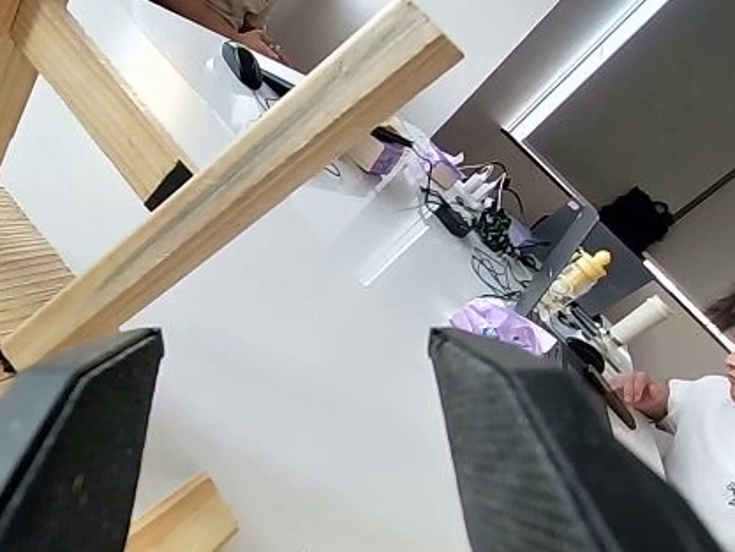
Distance of the point at 293,374 relative to the point at 348,371?
[A] 15.2 cm [B] 21.6 cm [C] 10.6 cm [D] 7.5 cm
D
Distance of the point at 69,295 relative to the point at 268,367?
[A] 4.6 cm [B] 12.3 cm [C] 7.5 cm [D] 20.0 cm
D
Distance of the point at 200,462 relative to the point at 122,369?
[A] 36.5 cm [B] 22.5 cm
B
So how far away from us is the point at 122,369 in this picture?
[A] 5.4 cm [B] 8.1 cm [C] 12.2 cm
B
Tell me how far into the scene the point at 348,371 sits, measured from the camera.
[A] 46.3 cm [B] 79.6 cm
A
